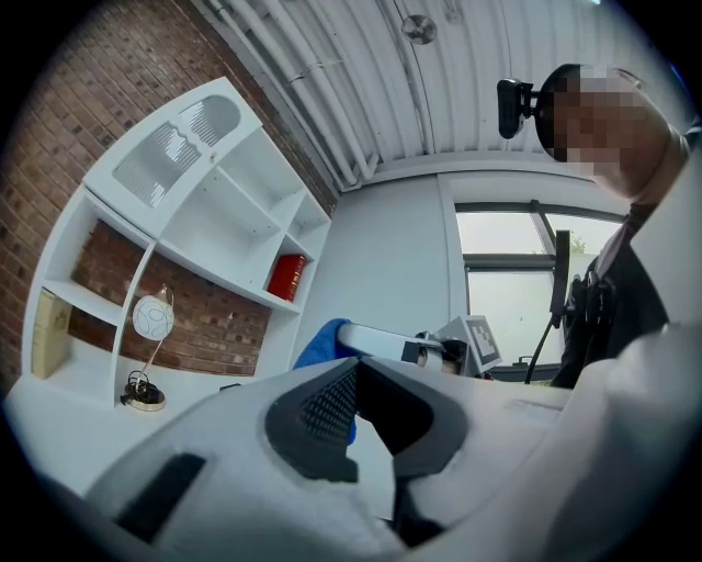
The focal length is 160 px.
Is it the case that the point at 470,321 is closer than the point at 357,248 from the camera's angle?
Yes

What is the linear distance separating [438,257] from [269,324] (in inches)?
45.94

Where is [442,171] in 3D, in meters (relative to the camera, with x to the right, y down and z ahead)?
(0.831, -1.018, 1.314)

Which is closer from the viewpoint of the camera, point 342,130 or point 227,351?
point 227,351

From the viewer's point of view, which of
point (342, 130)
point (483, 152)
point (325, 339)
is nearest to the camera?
point (325, 339)

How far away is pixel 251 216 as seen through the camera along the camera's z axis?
2.186 ft

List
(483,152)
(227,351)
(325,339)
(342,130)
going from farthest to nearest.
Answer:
1. (483,152)
2. (342,130)
3. (227,351)
4. (325,339)

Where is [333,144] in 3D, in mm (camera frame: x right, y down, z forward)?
(-167, -1068, 1103)

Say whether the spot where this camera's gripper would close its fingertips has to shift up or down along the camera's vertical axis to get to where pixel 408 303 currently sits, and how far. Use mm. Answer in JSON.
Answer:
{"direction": "down", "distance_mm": 101}

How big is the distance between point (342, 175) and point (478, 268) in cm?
148.0

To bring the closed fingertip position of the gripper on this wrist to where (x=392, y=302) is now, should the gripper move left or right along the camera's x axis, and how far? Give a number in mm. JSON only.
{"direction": "right", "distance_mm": 229}

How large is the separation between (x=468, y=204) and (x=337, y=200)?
1.411 metres

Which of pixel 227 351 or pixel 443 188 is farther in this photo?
pixel 443 188

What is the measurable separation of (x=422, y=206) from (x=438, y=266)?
0.588m

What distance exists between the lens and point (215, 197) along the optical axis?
1.832 feet

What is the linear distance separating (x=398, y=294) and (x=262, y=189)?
105.9cm

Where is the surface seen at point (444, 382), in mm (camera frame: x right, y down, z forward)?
(44, 52, 69)

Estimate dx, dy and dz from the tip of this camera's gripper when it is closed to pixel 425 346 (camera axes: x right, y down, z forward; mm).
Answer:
(59, 12, 36)

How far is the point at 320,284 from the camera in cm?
132.4

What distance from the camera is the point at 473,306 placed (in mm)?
1101

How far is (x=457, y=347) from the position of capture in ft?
0.467

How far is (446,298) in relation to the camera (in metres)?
0.921

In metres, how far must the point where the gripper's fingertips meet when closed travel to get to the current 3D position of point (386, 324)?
0.934

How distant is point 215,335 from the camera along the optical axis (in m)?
0.682

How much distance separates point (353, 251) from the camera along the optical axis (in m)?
1.342

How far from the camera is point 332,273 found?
132.2 cm

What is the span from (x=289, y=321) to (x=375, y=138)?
1.756 meters
